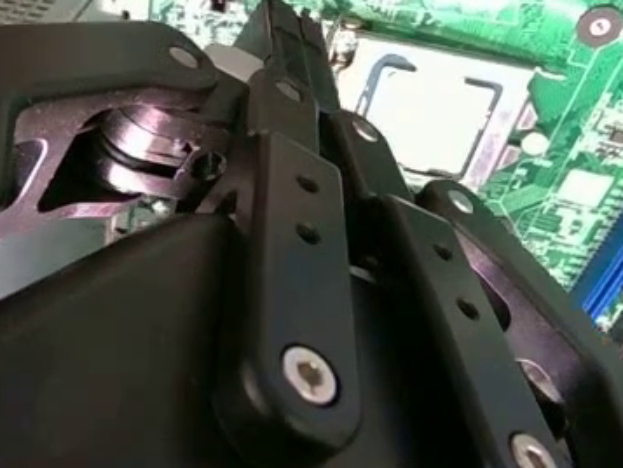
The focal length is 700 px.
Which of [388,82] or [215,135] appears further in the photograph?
[388,82]

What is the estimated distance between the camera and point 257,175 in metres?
0.097

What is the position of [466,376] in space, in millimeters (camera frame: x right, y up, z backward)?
(17, -16, -83)

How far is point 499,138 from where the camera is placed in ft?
0.710

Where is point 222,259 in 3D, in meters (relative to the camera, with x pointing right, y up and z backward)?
(-0.011, -0.003, -0.088)

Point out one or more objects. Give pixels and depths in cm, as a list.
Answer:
- cpu (437, 109): 20.9 cm

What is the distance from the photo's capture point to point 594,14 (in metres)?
0.193

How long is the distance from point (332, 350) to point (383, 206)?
0.041m

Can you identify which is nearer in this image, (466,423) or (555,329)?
(466,423)

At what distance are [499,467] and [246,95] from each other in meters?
0.080

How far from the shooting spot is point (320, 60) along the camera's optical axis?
0.155m

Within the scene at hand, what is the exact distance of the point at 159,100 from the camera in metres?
0.111

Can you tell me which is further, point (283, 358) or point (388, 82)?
point (388, 82)

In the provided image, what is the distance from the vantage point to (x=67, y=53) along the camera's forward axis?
9.8cm

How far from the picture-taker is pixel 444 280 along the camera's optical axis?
3.89 inches

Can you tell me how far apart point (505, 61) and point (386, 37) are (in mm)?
34

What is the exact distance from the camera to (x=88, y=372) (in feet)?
0.213
